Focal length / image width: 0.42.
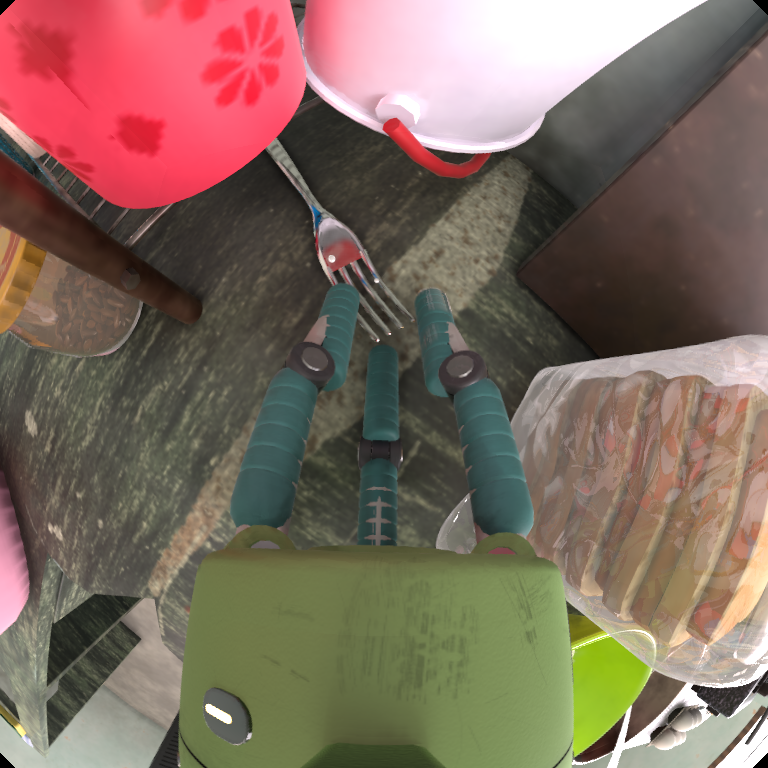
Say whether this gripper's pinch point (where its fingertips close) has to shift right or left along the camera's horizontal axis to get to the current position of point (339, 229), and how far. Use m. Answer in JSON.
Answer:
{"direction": "left", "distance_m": 0.024}

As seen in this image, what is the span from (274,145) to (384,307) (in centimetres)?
13.7

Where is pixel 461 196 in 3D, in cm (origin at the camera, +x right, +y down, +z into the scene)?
(4.9, -11.8, 17.4)

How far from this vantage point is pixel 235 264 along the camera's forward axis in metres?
0.159

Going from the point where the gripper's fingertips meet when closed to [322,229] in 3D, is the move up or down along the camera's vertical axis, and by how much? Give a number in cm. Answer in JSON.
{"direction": "up", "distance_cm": 6.2}

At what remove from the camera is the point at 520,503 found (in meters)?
0.060

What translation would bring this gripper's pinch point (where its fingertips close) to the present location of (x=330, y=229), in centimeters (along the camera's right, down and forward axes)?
(-2.9, -6.2, 2.6)

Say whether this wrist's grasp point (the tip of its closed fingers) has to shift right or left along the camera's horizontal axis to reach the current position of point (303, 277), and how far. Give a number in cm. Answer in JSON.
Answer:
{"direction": "left", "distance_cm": 4.4}

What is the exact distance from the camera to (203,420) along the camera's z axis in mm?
152

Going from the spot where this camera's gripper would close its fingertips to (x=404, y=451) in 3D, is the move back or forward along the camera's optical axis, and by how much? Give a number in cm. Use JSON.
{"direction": "forward", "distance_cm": 3.3}

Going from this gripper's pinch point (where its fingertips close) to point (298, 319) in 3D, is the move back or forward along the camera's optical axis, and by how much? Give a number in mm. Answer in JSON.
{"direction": "forward", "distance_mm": 32}

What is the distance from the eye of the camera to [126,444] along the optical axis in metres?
0.146

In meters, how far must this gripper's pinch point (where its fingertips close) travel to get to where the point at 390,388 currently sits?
0.021

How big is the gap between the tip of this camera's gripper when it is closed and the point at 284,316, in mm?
63

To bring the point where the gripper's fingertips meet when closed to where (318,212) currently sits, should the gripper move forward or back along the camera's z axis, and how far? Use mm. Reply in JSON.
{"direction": "forward", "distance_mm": 24}

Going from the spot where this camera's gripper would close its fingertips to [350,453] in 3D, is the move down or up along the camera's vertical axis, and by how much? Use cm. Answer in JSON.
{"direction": "down", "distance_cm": 5.5}

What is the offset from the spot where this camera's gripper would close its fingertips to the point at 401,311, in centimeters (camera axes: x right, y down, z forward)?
(0.8, -1.5, 2.3)

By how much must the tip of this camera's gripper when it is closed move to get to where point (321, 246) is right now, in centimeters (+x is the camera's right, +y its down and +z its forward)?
(-3.3, -5.3, 2.7)
